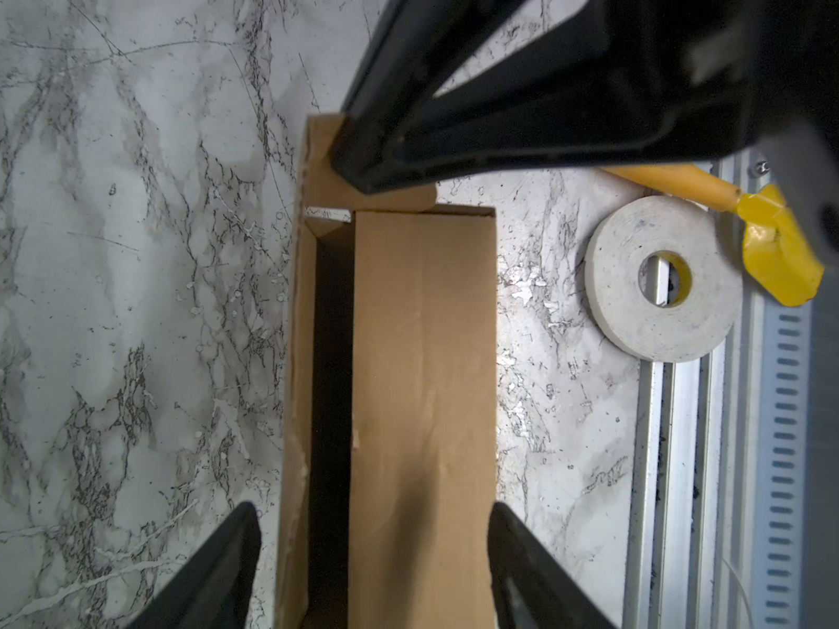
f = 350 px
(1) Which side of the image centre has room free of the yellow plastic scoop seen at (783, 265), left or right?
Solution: left
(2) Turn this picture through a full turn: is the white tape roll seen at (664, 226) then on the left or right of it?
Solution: right
